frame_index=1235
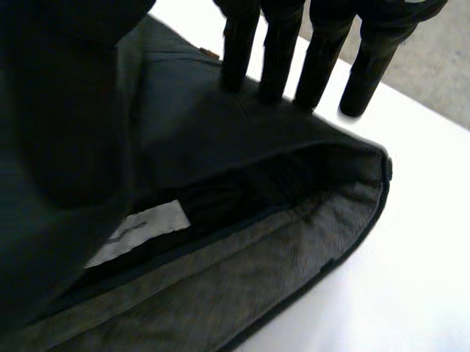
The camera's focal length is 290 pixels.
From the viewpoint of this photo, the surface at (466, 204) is 27 centimeters away.
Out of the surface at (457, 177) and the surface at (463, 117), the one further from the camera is the surface at (463, 117).
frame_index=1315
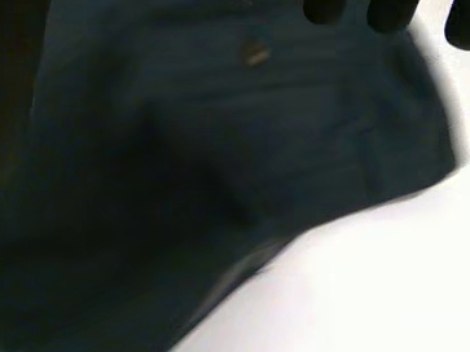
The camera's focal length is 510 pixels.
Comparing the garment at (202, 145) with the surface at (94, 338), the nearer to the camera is the surface at (94, 338).
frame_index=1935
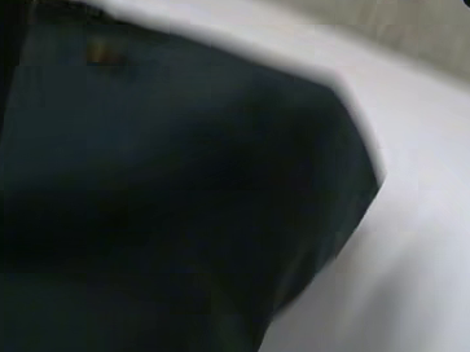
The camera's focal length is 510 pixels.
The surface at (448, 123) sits 48 centimeters from the camera.
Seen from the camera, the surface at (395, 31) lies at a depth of 62 centimeters.
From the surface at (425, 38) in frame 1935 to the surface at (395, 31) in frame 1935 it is 4 centimeters.
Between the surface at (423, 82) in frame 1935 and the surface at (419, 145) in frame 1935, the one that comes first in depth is the surface at (419, 145) in frame 1935.
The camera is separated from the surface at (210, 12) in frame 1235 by 45 centimeters.
